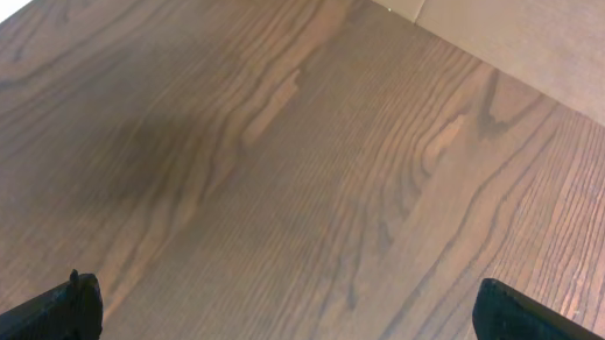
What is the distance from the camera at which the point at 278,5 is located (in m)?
0.502

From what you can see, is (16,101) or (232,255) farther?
(16,101)

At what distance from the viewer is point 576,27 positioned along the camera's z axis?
0.396 meters

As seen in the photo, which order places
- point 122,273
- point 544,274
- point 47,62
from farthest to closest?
point 47,62, point 544,274, point 122,273

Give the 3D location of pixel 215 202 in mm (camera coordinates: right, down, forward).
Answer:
(-91, 33, 388)

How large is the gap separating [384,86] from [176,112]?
247mm

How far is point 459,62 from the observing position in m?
0.484

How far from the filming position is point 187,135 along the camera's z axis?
416 mm

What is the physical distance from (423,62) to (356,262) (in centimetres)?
26.9

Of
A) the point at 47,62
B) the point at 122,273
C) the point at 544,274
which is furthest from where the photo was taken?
the point at 47,62

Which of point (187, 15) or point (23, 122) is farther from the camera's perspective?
point (187, 15)

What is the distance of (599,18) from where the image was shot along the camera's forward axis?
37.8cm

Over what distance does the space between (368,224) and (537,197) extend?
19.2 cm

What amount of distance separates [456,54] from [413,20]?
72 mm

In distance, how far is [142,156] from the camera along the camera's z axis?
1.319 ft

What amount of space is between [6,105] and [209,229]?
0.906 ft

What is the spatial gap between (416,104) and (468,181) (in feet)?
0.350

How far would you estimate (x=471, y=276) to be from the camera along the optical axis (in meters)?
0.379

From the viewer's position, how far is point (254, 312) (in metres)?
0.349

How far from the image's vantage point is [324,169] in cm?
41.2

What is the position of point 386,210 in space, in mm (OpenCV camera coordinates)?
(87, 42, 399)

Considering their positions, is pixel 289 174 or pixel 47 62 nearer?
pixel 289 174

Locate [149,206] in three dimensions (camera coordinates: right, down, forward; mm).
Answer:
(-157, 38, 381)
